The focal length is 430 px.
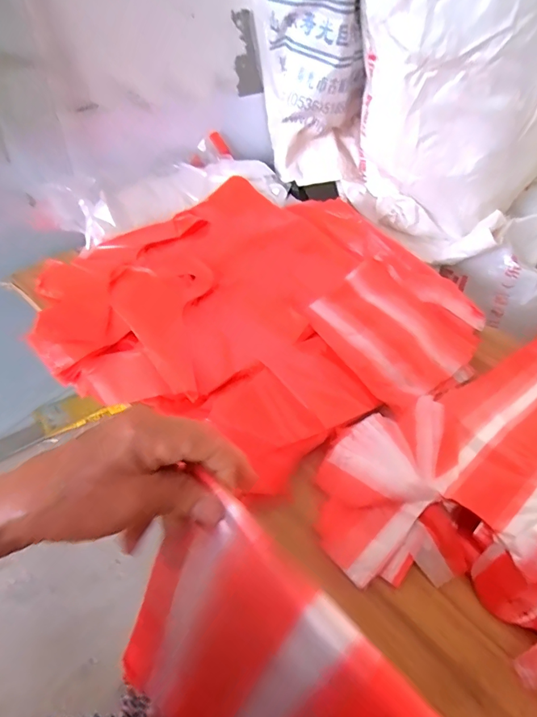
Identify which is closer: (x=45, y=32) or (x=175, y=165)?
(x=45, y=32)

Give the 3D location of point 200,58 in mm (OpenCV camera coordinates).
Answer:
(-107, -472, 681)

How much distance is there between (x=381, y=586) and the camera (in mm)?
415

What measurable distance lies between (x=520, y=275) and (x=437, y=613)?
22.47 inches

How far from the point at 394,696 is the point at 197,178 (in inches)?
30.20

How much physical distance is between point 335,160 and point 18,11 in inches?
20.30

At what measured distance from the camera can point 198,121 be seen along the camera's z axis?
74.7 centimetres

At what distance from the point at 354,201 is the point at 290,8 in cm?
31.8

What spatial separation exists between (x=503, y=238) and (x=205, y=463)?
69.9 centimetres

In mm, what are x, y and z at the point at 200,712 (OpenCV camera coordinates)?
(-51, 267, 326)

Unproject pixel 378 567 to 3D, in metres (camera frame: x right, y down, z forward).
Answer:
(0.107, 0.204, 0.420)

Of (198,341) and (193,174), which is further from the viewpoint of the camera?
(193,174)

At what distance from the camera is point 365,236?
70.3cm

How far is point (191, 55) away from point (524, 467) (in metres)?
0.728

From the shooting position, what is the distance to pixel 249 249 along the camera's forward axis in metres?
0.668

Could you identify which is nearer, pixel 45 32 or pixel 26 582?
pixel 45 32

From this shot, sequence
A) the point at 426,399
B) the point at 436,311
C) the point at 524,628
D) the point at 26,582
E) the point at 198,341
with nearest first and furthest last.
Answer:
1. the point at 524,628
2. the point at 426,399
3. the point at 198,341
4. the point at 436,311
5. the point at 26,582

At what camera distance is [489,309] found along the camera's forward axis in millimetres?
797

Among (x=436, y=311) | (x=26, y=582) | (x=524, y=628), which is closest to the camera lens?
(x=524, y=628)

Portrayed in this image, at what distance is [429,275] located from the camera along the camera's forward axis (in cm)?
65.1

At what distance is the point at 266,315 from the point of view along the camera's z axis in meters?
0.585

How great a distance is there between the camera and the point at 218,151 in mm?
793

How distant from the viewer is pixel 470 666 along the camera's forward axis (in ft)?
1.223
